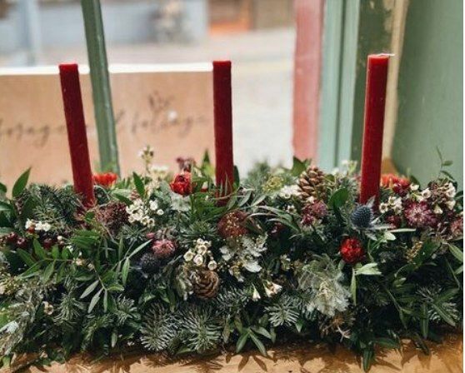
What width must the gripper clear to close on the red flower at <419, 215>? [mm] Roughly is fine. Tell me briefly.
Approximately 46 mm.

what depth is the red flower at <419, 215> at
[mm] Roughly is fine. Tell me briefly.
1146 mm, roughly.

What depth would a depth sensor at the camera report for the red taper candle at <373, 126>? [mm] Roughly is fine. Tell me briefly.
Depth: 1126 mm.

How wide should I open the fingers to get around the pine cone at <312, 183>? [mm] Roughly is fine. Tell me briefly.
The pine cone at <312, 183>: about 35 mm.

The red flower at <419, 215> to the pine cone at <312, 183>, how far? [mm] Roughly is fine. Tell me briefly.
~148 mm

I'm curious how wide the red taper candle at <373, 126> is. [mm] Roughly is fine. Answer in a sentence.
I'd estimate 23 mm.

